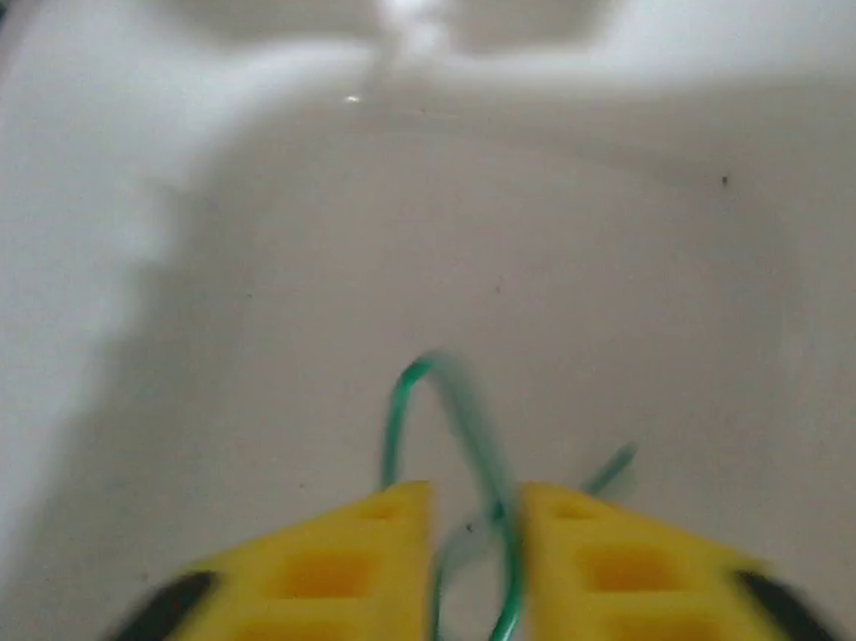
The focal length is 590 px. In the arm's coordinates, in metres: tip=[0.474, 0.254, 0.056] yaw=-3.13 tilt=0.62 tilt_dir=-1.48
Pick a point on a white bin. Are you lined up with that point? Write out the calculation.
White bin: pixel (621, 225)
Where the gripper would land if lowered vertically: (483, 476)
Offset right in the picture ≈ 0.033 m
Offset up in the picture ≈ 0.057 m
Picture right, in the arm's axes = (cos(yaw), sin(yaw)) = (cos(-3.13), sin(-3.13)) = (-1.000, -0.012)
Picture up, in the arm's axes = (-sin(yaw), cos(yaw)) = (0.012, -1.000)
Move = offset right × picture right + offset up × picture up = 0.033 × (-1.000, -0.012) + 0.057 × (0.012, -1.000) = (-0.032, -0.057) m
Goal = tip + move = (0.474, 0.254) + (-0.032, -0.057) = (0.442, 0.197) m
Length of the move = √((-0.032)² + (-0.057)²) = 0.065 m
Lined up (within 0.02 m)? 0.065 ≥ 0.02, so no
